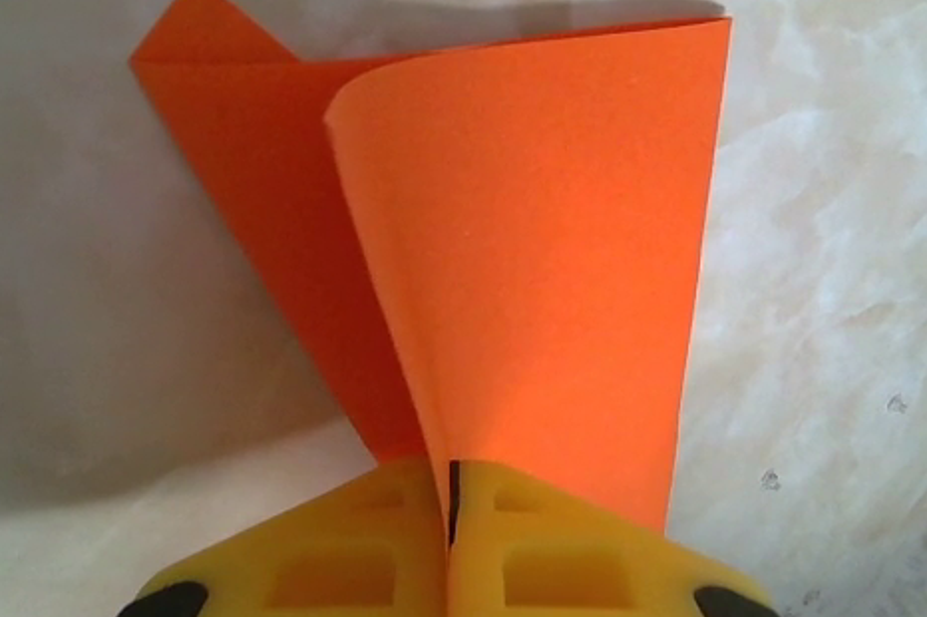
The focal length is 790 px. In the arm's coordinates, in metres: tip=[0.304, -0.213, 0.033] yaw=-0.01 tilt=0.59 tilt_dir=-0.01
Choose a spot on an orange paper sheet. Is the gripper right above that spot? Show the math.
Orange paper sheet: at (478, 253)
Going straight down, the gripper lands at: (384, 425)
Error right in the picture ≈ 0.016 m
Error up in the picture ≈ 0.022 m
Picture right, in the arm's axes = (cos(yaw), sin(yaw)) = (cos(-0.01), sin(-0.01)) = (1.000, -0.010)
Picture up, in the arm's axes = (-sin(yaw), cos(yaw)) = (0.010, 1.000)
Move = error right · picture right + error up · picture up = 0.016 · (1.000, -0.010) + 0.022 · (0.010, 1.000) = (0.016, 0.022) m
Goal = tip + move = (0.304, -0.213) + (0.016, 0.022) = (0.320, -0.191) m
Distance to move = √(0.016² + 0.022²) = 0.027 m
Lined up (within 0.02 m)? 0.027 ≥ 0.02, so no
